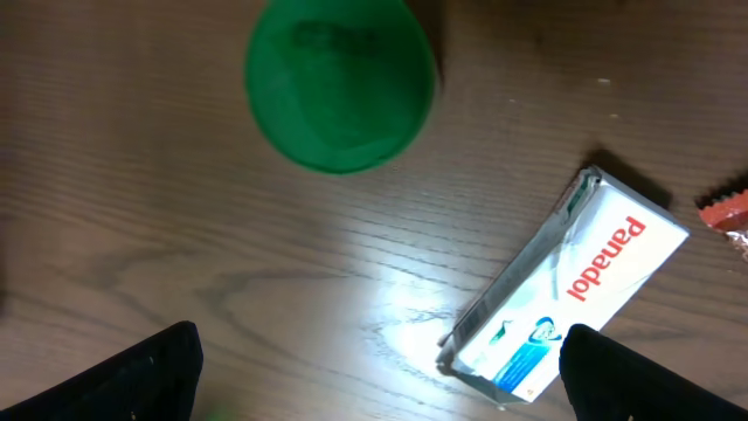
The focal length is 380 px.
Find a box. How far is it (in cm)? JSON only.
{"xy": [572, 287], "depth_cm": 18.4}
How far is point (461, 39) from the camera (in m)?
0.19
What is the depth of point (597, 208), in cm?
17.2
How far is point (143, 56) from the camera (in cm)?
22.3
